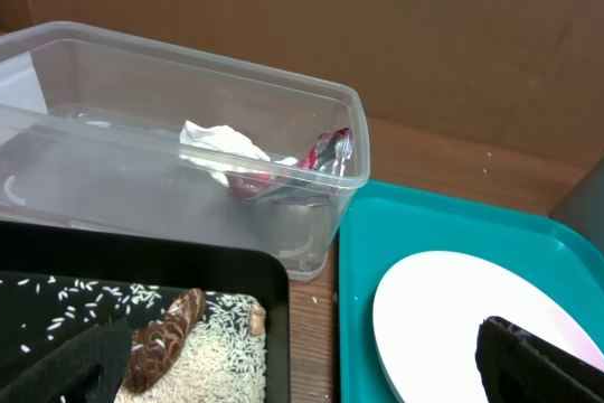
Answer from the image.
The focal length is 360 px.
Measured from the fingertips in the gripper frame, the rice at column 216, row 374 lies 0.05 m to the left, 0.12 m down and 0.08 m forward.
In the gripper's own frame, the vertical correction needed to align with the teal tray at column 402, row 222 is 0.12 m down.
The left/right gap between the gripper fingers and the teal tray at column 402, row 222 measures 0.10 m to the right.
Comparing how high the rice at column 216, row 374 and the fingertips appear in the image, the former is lower.
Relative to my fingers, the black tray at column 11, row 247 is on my left.
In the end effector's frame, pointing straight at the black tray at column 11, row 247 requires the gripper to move down.
